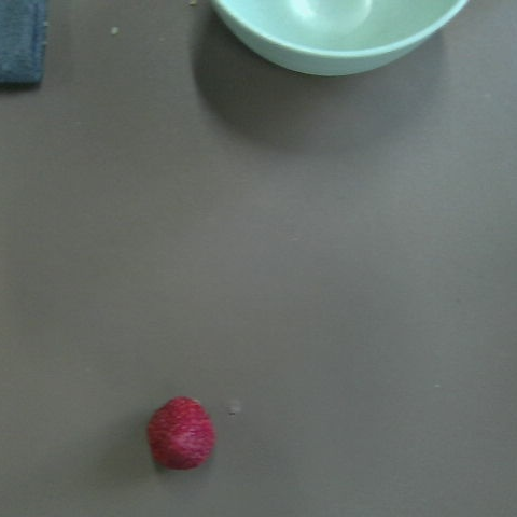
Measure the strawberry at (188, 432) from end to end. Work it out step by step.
True span ~ 3.1 cm
Edges: (147, 432), (214, 432)
Span in pixels = 214 - 147 = 67 px
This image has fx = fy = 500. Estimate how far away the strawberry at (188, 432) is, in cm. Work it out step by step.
Distance = focal length * true span / span in pixels = 500 * 3.1 / 67 = 23.1 cm
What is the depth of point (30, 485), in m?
0.245
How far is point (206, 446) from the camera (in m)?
0.223
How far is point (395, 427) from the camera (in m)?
0.244
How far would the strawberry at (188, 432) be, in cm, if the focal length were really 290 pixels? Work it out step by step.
Distance = focal length * true span / span in pixels = 290 * 3.1 / 67 = 13.4 cm
